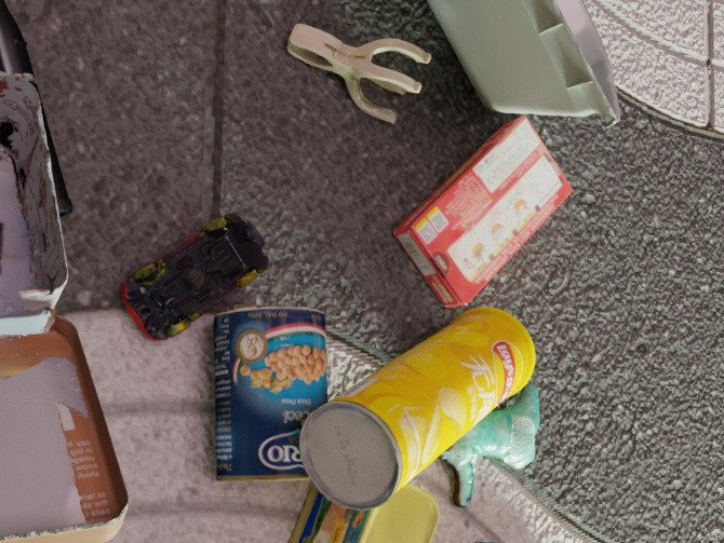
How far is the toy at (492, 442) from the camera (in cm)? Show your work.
Opposite edges: (444, 460), (538, 389)
Physical size parallel to the image plane: about 9.0 cm
Size in the image = sqrt((538 - 444)^2 + (460 - 389)^2) = 118 px
Focal length: about 990 px
Depth = focal length * physical size / size in the image = 990 * 9.0 / 118 = 75.5 cm
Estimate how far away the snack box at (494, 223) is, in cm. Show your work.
Opposite edges: (423, 277), (551, 154)
Physical size parallel to the image plane: about 13.8 cm
Size in the image = sqrt((551 - 423)^2 + (277 - 154)^2) = 178 px
Depth = focal length * physical size / size in the image = 990 * 13.8 / 178 = 76.8 cm
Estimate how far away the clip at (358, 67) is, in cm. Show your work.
Opposite edges: (287, 44), (421, 89)
Physical size parallel to the image plane: about 10.1 cm
Size in the image = sqrt((421 - 287)^2 + (89 - 44)^2) = 141 px
Depth = focal length * physical size / size in the image = 990 * 10.1 / 141 = 70.9 cm
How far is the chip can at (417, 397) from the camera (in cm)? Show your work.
Opposite edges: (309, 478), (530, 334)
Physical size parallel to the image plane: about 17.5 cm
Size in the image = sqrt((530 - 309)^2 + (478 - 334)^2) = 264 px
Depth = focal length * physical size / size in the image = 990 * 17.5 / 264 = 65.6 cm
